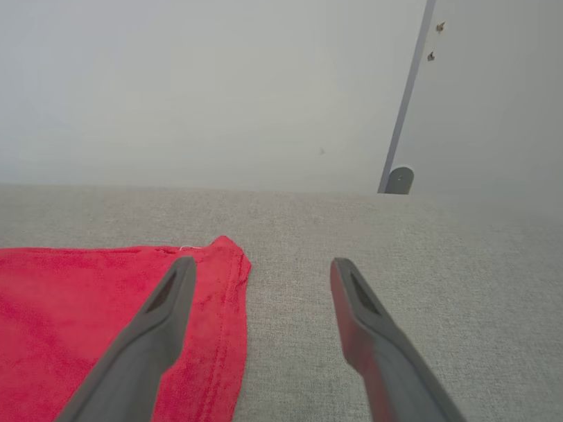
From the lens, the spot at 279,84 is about 18.9 inches away.
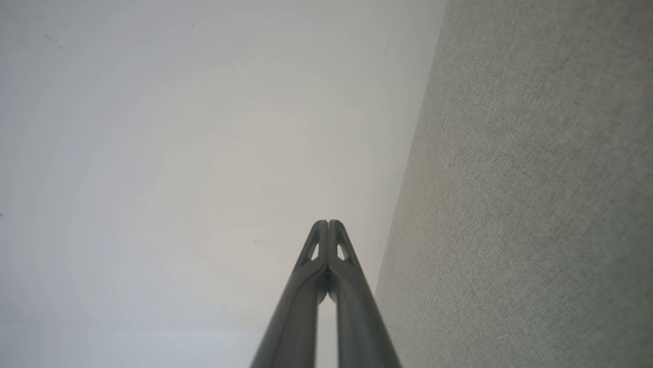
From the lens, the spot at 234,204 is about 23.4 inches away.
